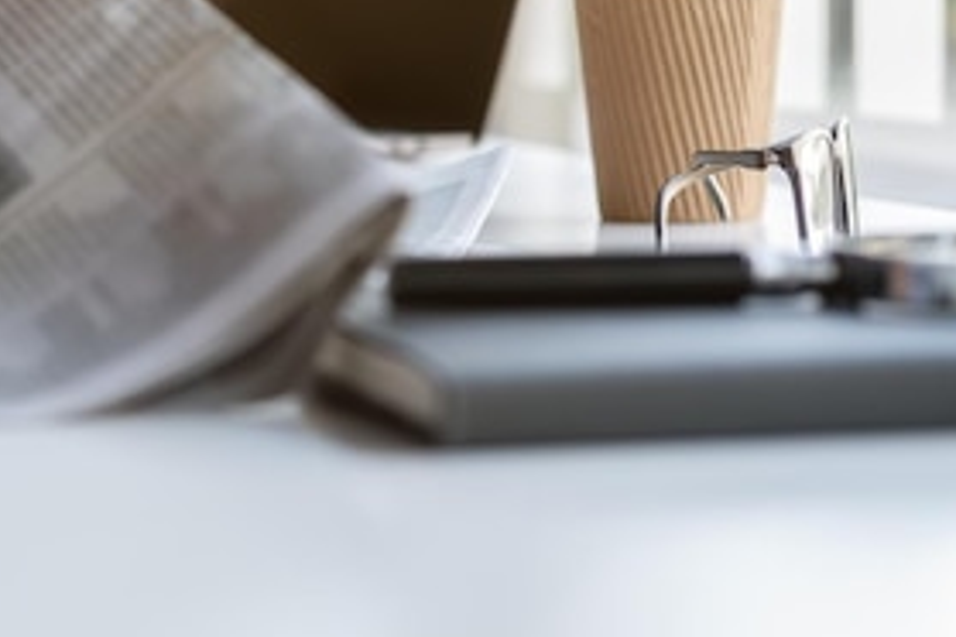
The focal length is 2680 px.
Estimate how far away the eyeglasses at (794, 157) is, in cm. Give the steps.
Endpoints: (653, 221), (856, 176)
Real span ≈ 7.8 cm
Span in the image = sqrt((856 - 653)^2 + (221 - 176)^2) = 208 px
Depth = focal length * real span / span in the image = 2680 * 7.8 / 208 = 100.5 cm
